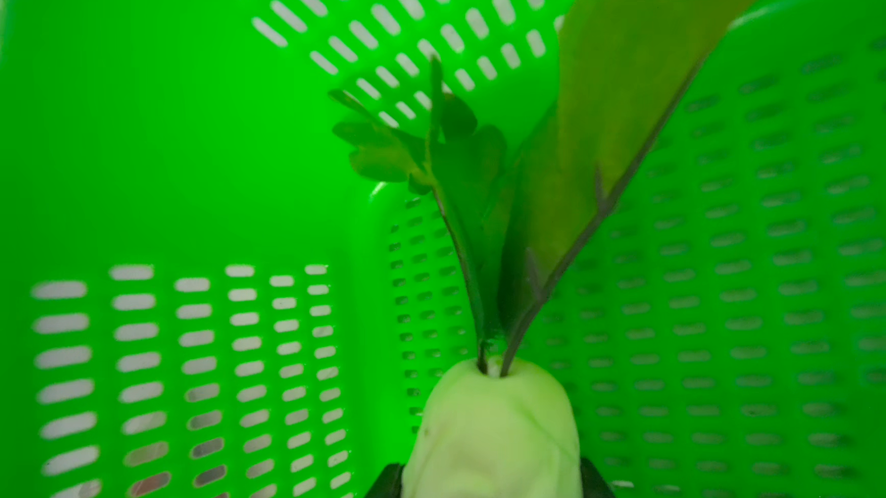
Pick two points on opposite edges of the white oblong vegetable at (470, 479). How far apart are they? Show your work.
True span ~ 4.0 cm
Endpoints: (402, 479), (580, 479)
Apparent span = 580 - 402 = 178 px
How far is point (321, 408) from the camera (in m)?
0.121
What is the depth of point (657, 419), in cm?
9.6
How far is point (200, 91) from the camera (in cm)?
8.4
